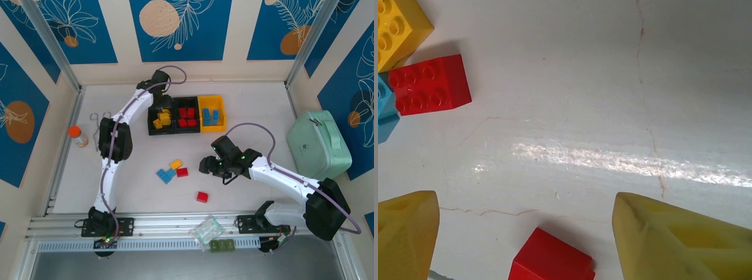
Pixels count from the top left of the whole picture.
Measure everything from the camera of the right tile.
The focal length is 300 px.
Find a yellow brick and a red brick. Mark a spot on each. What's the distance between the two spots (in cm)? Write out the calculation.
Yellow brick: at (392, 28), depth ≈ 18.4 cm
Red brick: at (430, 84), depth ≈ 18.2 cm
Gap across the image ≈ 4.3 cm
Depth gap = 18.4 - 18.2 = 0.2 cm
Distance = √(gap across the image² + depth gap²) = √(4.3² + 0.2²) = 4.3 cm
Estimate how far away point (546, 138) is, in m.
0.17
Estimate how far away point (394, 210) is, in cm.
7.7
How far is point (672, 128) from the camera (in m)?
0.14
